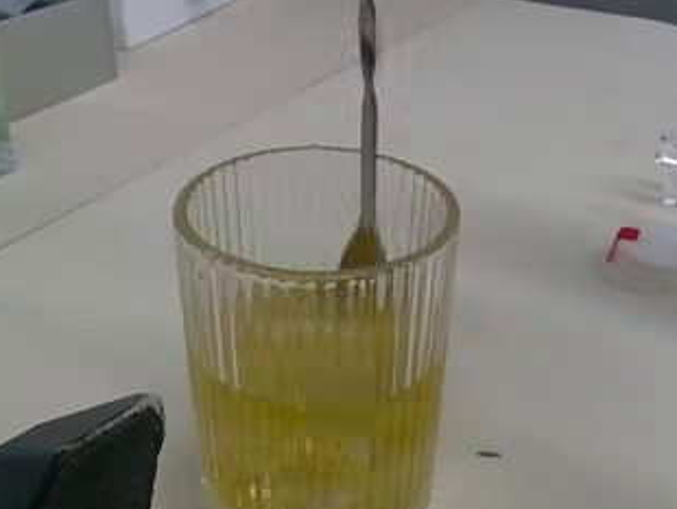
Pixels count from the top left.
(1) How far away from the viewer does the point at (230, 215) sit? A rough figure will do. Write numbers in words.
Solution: twenty-three centimetres
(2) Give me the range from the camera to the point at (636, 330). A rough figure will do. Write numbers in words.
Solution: thirty-three centimetres
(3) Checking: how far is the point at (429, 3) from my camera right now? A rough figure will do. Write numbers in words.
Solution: seventy-four centimetres
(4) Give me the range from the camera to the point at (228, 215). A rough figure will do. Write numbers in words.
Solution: twenty-three centimetres
